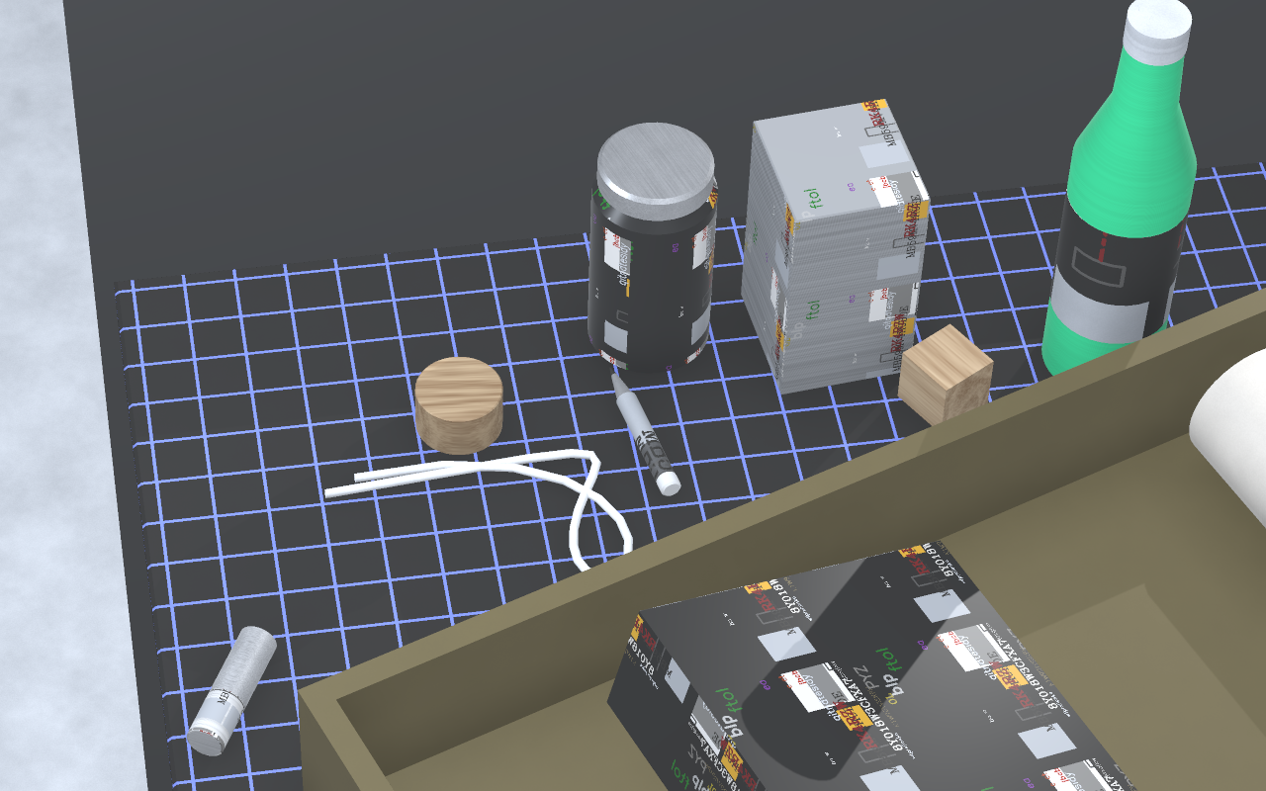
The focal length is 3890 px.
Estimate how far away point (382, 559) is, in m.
1.870
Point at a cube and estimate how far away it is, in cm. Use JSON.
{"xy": [945, 376], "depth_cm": 191.7}
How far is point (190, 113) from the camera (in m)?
2.038
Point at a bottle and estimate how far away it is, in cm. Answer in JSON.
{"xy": [1126, 200], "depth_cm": 185.1}
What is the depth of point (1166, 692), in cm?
182.6
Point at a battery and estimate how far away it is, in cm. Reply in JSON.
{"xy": [231, 691], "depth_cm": 179.2}
